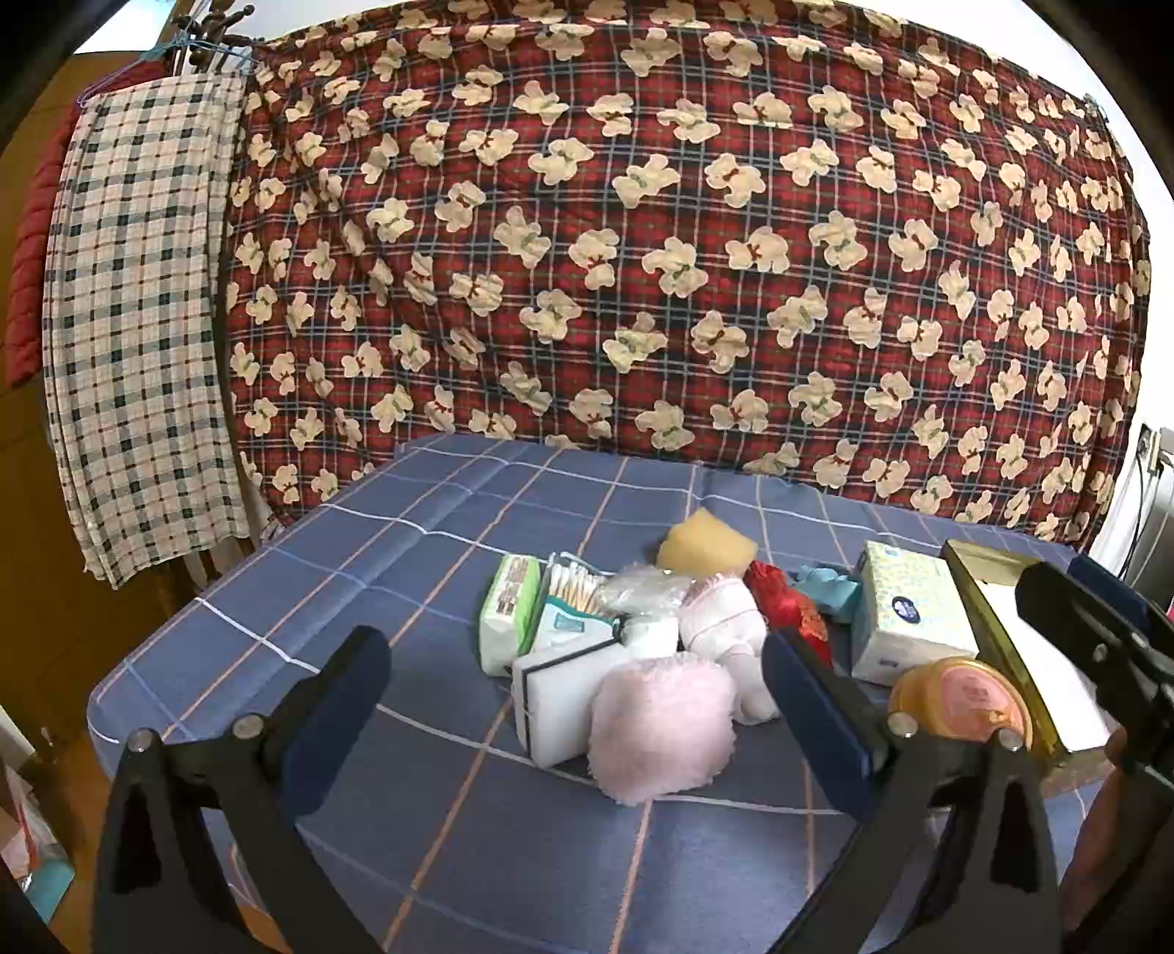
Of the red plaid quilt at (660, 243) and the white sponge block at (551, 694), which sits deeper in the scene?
That's the red plaid quilt.
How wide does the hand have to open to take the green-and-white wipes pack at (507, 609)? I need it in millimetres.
I'd estimate 29 mm.
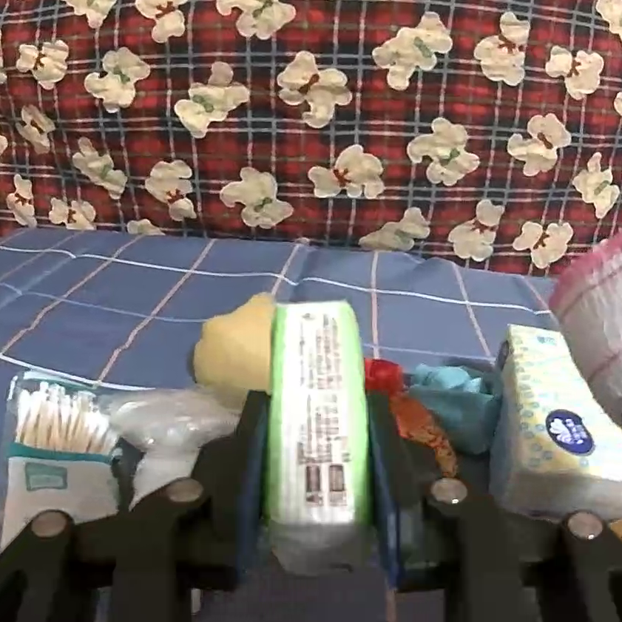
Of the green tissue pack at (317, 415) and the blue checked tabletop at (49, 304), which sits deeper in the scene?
That's the blue checked tabletop.
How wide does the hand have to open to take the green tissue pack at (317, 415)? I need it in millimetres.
I'd estimate 23 mm.
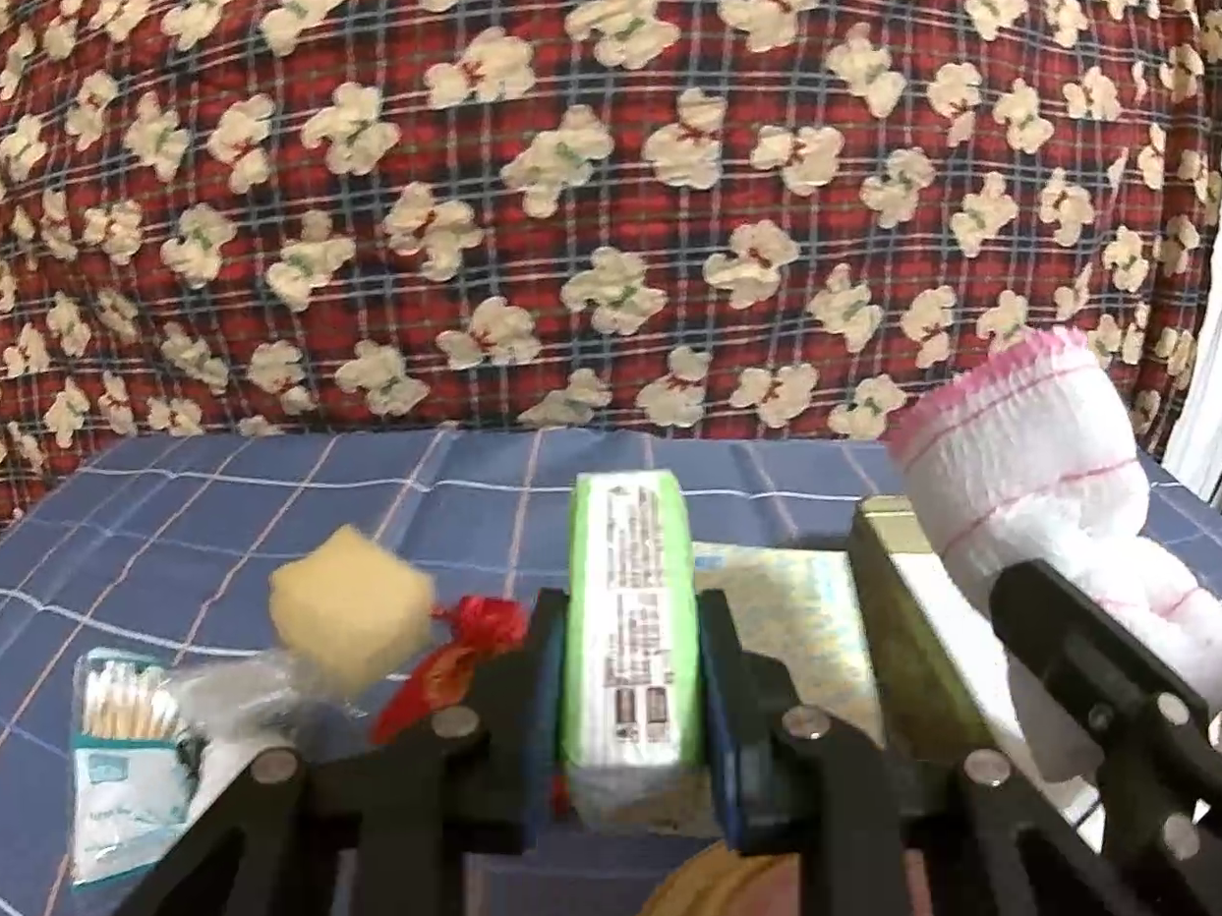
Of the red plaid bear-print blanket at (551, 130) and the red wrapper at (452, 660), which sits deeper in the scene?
That's the red plaid bear-print blanket.
